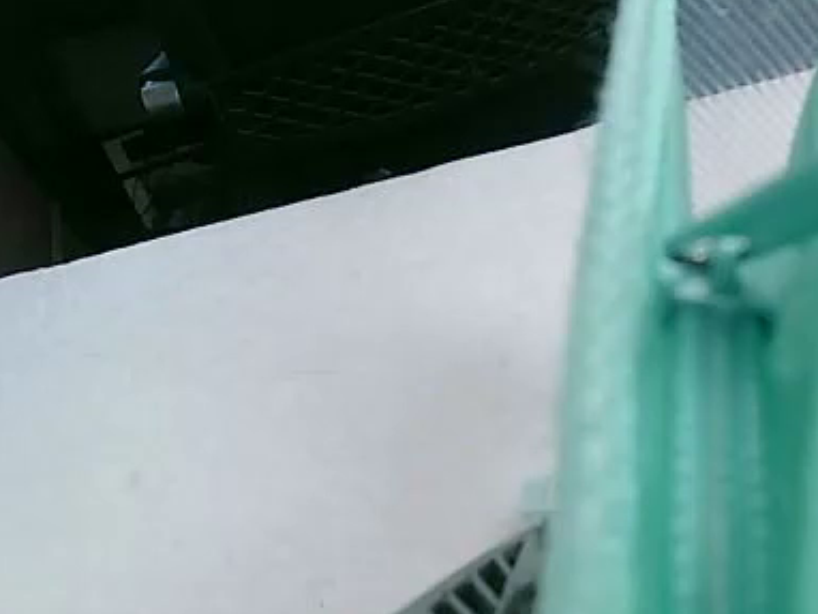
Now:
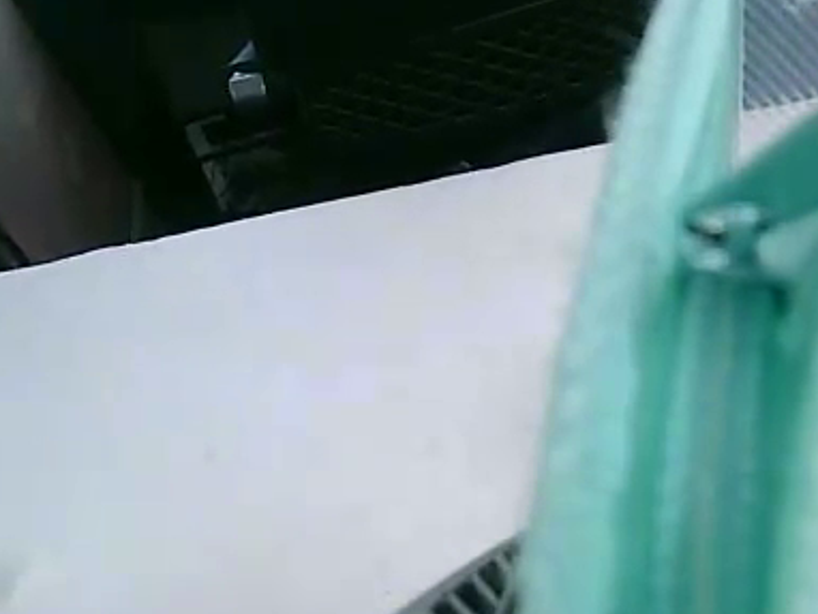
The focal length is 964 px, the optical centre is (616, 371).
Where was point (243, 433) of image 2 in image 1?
[175, 452]
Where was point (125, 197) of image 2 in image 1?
[43, 220]
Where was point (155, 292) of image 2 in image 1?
[76, 314]
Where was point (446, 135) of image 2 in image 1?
[371, 141]
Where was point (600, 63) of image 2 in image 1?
[519, 56]
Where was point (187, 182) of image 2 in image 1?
[107, 201]
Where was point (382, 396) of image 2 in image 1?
[316, 407]
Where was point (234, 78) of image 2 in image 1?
[146, 87]
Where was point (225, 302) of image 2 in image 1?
[150, 321]
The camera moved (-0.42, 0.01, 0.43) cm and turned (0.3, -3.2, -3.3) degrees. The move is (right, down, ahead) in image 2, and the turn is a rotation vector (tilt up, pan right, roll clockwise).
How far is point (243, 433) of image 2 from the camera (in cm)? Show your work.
Same point in image 1: (175, 452)
Lens distortion: small
Without the rotation = (175, 452) rotated by (-0.3, 3.2, 3.3) degrees = (234, 432)
Disparity in x = 234 - 243 = -9 px, too small to triangulate
Depth by eye ~ 35.4 cm
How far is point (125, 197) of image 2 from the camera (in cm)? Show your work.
Same point in image 1: (43, 220)
Lens distortion: small
Without the rotation = (43, 220) rotated by (-0.3, 3.2, 3.3) degrees = (123, 199)
Disparity in x = 123 - 125 = -2 px, too small to triangulate
Depth by eye ~ 126.2 cm
